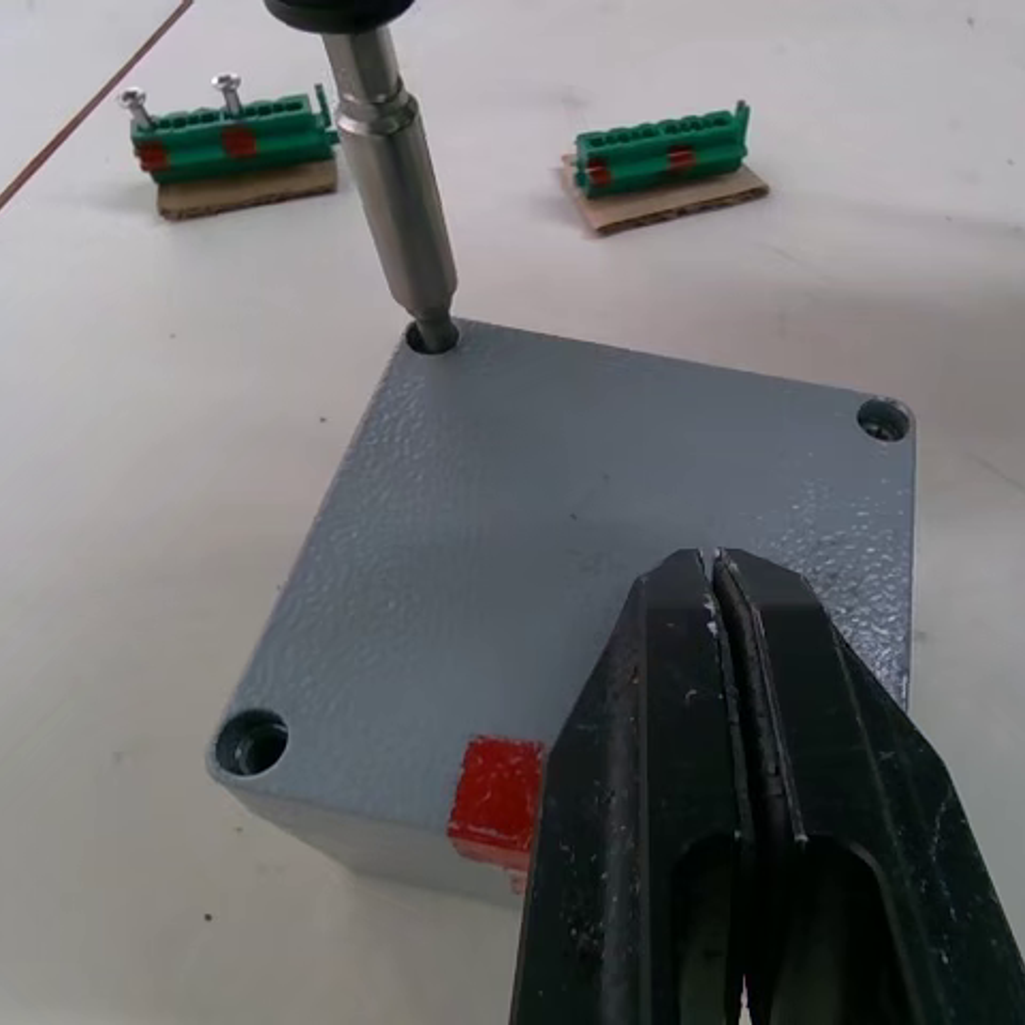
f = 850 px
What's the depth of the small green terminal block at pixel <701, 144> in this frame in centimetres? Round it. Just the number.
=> 22
